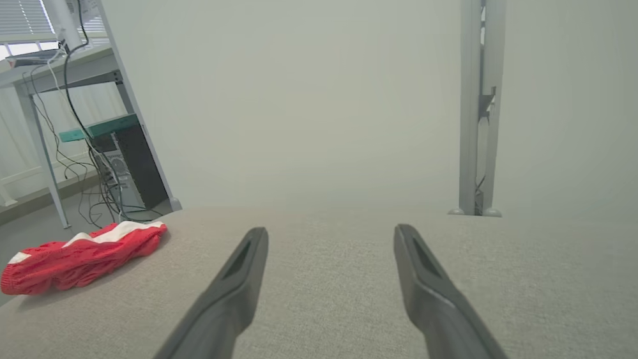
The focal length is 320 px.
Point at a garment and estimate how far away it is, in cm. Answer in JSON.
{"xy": [78, 259], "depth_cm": 38.6}
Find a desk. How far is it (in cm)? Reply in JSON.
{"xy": [46, 67], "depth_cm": 114.8}
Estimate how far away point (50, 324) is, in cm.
35.1
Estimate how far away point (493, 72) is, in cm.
58.7
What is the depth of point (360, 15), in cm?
63.4
